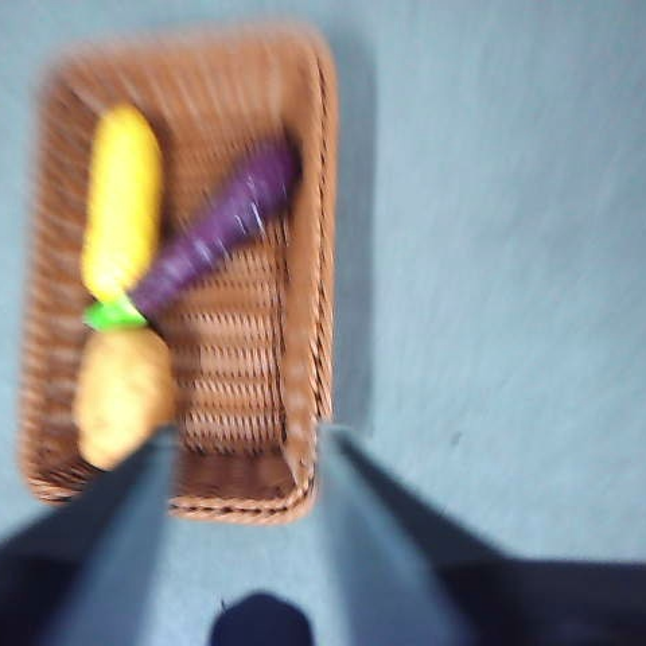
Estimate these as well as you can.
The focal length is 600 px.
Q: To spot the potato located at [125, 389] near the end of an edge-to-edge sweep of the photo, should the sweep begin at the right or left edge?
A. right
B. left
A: A
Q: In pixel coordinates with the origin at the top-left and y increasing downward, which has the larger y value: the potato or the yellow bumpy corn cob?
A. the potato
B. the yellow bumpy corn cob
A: A
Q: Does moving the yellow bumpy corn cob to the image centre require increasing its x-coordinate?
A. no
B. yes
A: B
